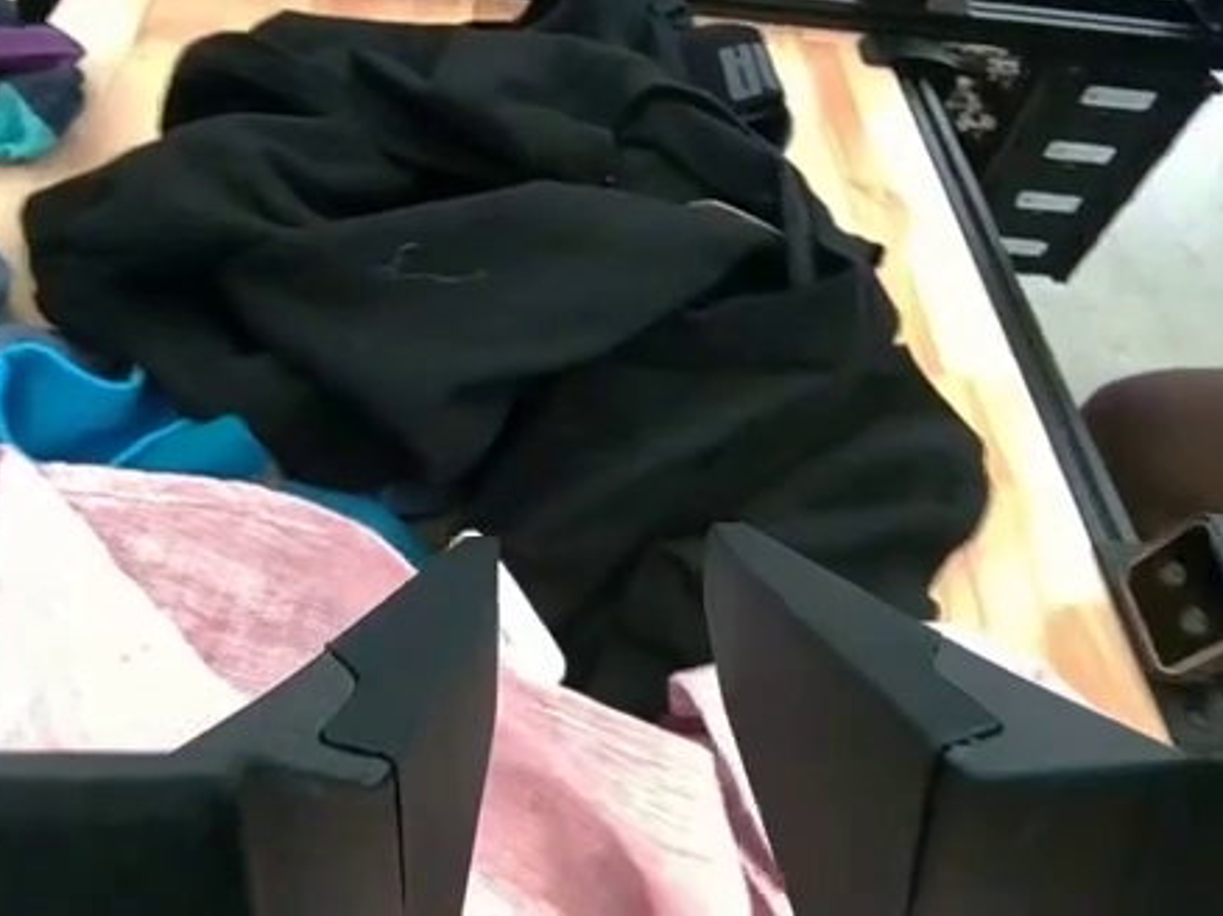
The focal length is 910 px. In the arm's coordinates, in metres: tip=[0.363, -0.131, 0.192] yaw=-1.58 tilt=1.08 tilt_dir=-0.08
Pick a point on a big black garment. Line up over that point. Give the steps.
Big black garment: pixel (456, 249)
Where the gripper would land: (500, 863)
Offset right in the image ≈ -0.021 m
Offset up in the image ≈ 0.168 m
Image right, in the arm's axes = (cos(yaw), sin(yaw)) = (cos(-1.58), sin(-1.58)) = (-0.009, -1.000)
Image up, in the arm's axes = (-sin(yaw), cos(yaw)) = (1.000, -0.009)
Move = offset right · image right + offset up · image up = -0.021 · (-0.009, -1.000) + 0.168 · (1.000, -0.009) = (0.168, 0.019) m
Goal = tip + move = (0.363, -0.131) + (0.168, 0.019) = (0.531, -0.112) m
Distance to move = √(0.168² + 0.019²) = 0.169 m
Lined up before moving (within 0.02 m)? 0.169 ≥ 0.02, so no
